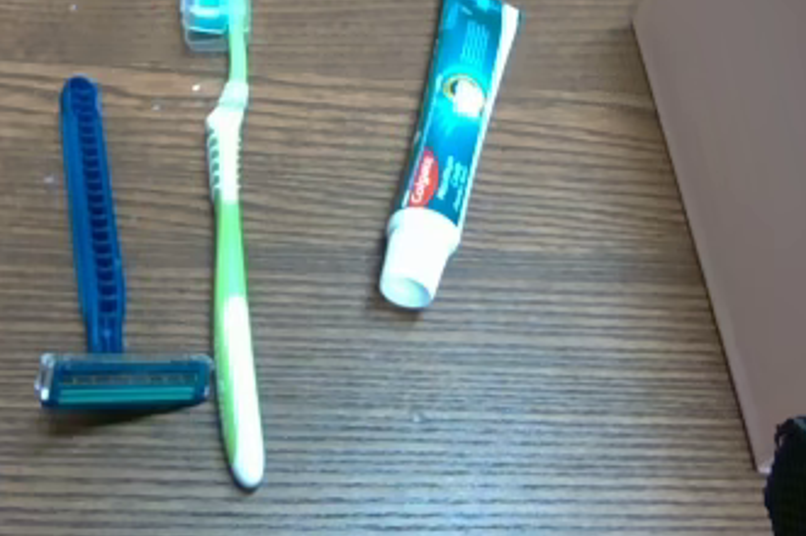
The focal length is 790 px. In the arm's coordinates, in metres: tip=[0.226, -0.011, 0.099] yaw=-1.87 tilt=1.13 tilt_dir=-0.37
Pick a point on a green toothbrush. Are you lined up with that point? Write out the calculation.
Green toothbrush: pixel (232, 259)
Spot straight below the gripper: below the image
Gap right in the image ≈ -0.029 m
Gap up in the image ≈ 0.087 m
Image right, in the arm's axes = (cos(yaw), sin(yaw)) = (cos(-1.87), sin(-1.87)) = (-0.295, -0.956)
Image up, in the arm's axes = (-sin(yaw), cos(yaw)) = (0.956, -0.295)
Move = gap right · image right + gap up · image up = -0.029 · (-0.295, -0.956) + 0.087 · (0.956, -0.295) = (0.092, 0.002) m
Goal = tip + move = (0.226, -0.011) + (0.092, 0.002) = (0.318, -0.009) m
Distance to move = √(0.092² + 0.002²) = 0.092 m
Lined up (within 0.02 m)? 0.092 ≥ 0.02, so no
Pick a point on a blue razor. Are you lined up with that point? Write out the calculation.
Blue razor: pixel (98, 259)
Spot straight below the gripper: below the image
Gap right in the image ≈ -0.065 m
Gap up in the image ≈ 0.082 m
Image right, in the arm's axes = (cos(yaw), sin(yaw)) = (cos(-1.87), sin(-1.87)) = (-0.295, -0.956)
Image up, in the arm's axes = (-sin(yaw), cos(yaw)) = (0.956, -0.295)
Move = gap right · image right + gap up · image up = -0.065 · (-0.295, -0.956) + 0.082 · (0.956, -0.295) = (0.098, 0.038) m
Goal = tip + move = (0.226, -0.011) + (0.098, 0.038) = (0.324, 0.027) m
Distance to move = √(0.098² + 0.038²) = 0.105 m
Lined up (within 0.02 m)? 0.105 ≥ 0.02, so no
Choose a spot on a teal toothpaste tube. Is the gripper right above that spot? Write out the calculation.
Teal toothpaste tube: pixel (451, 137)
Spot straight below the gripper: below the image
Gap right in the image ≈ 0.034 m
Gap up in the image ≈ 0.130 m
Image right, in the arm's axes = (cos(yaw), sin(yaw)) = (cos(-1.87), sin(-1.87)) = (-0.295, -0.956)
Image up, in the arm's axes = (-sin(yaw), cos(yaw)) = (0.956, -0.295)
Move = gap right · image right + gap up · image up = 0.034 · (-0.295, -0.956) + 0.130 · (0.956, -0.295) = (0.114, -0.071) m
Goal = tip + move = (0.226, -0.011) + (0.114, -0.071) = (0.340, -0.082) m
Distance to move = √(0.114² + (-0.071)²) = 0.134 m
Lined up (within 0.02 m)? 0.134 ≥ 0.02, so no
